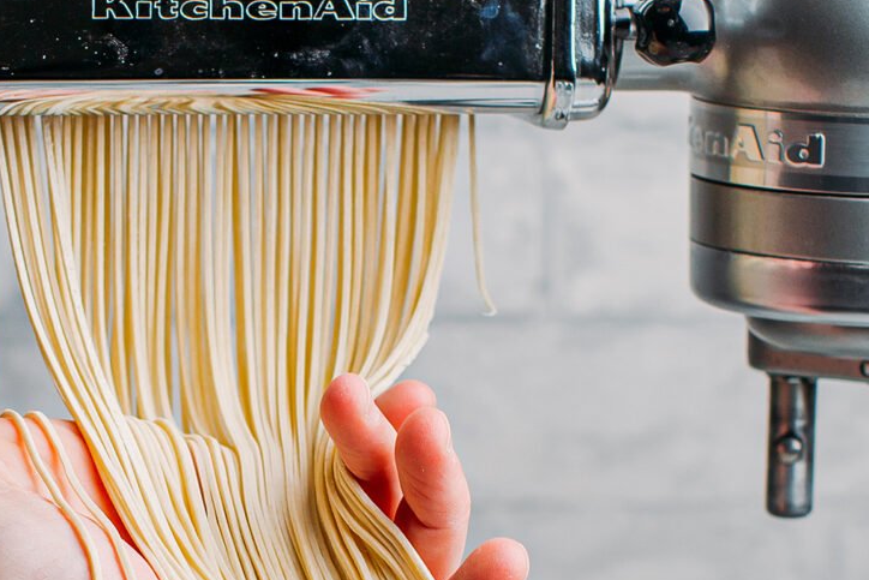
The actual length of the metal shaft is close to 4 cm.
The photo places the metal shaft at a depth of 99 cm.
